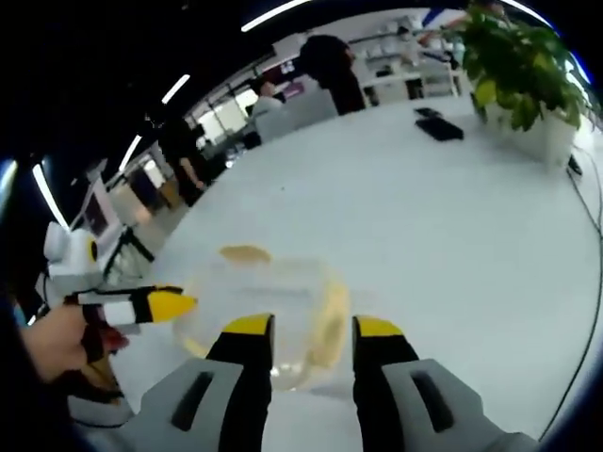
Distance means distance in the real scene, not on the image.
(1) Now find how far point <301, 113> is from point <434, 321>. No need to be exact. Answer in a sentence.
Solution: It's about 104 cm.
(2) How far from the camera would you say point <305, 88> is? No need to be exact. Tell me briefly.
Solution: 248 cm or so.
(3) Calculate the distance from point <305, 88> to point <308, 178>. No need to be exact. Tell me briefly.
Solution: Around 288 cm.
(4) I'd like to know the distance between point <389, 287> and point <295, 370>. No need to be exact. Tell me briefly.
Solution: Close to 12 cm.
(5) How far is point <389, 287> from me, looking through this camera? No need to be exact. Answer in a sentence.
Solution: Point <389, 287> sits about 18 cm away.
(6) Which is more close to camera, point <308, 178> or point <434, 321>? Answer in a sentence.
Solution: Pretty sure it's point <434, 321>.
